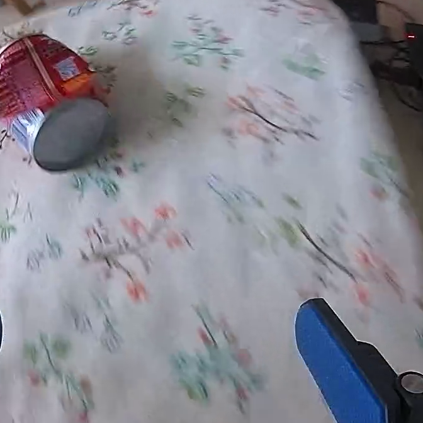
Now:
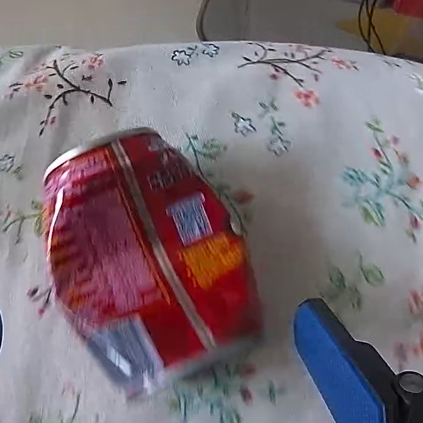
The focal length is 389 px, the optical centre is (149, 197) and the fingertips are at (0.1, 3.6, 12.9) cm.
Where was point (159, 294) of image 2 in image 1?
[47, 97]
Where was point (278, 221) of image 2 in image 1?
[131, 76]
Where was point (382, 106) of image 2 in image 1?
[202, 6]
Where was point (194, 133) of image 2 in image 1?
[81, 46]
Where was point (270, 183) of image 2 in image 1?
[125, 59]
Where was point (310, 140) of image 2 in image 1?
[150, 33]
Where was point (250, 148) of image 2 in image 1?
[113, 45]
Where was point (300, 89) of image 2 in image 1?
[144, 11]
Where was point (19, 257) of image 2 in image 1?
out of view
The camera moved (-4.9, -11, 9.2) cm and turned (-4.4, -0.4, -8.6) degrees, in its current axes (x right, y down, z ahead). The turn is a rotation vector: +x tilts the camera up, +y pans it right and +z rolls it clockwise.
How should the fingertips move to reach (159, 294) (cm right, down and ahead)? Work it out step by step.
Match in image 1: (47, 97)
Lens distortion: small
Corrected for the turn = (47, 97) rotated by (4.4, 0.4, 8.6) degrees = (66, 50)
Shift in y = 50 - 294 = -244 px
Pixels from centre = 50 - 197 = -147 px
Depth = (focal length × move down - pixels from centre × move ahead) / shift = (389 × (-11) - (-147) × 9.2) / (-244) = (-4279 - (-1352.4)) / (-244) = -2926.6 / (-244) = 12.0 cm
Right of the camera = (x - centre x) × depth / focal length = (159 - 149) × 12.0 / 389 = 0.3 cm
Down from the camera = (y - centre y) × depth / focal length = (294 - 197) × 12.0 / 389 = 3.0 cm
Offset = (right, down, depth) - fingertips = (0.3, 3.0, 12.0) - (0.1, 3.6, 12.9) = (0.2, -0.6, -0.9) cm
Between the fingers? yes
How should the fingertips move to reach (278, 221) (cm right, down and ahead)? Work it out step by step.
Match in image 1: (131, 76)
Lens distortion: small
Corrected for the turn = (131, 76) rotated by (4.4, 0.4, 8.6) degrees = (154, 41)
Shift in y = 41 - 221 = -180 px
Pixels from centre = 41 - 197 = -156 px
Depth = (focal length × move down - pixels from centre × move ahead) / shift = (389 × (-11) - (-156) × 9.2) / (-180) = (-4279 - (-1435.2)) / (-180) = -2843.8 / (-180) = 15.8 cm
Right of the camera ≈ 5.5 cm
Down from the camera ≈ 1.0 cm
Offset = (right, down, depth) - fingertips = (5.5, 1.0, 15.8) - (0.1, 3.6, 12.9) = (5.4, -2.6, 2.9) cm
Between the fingers? no
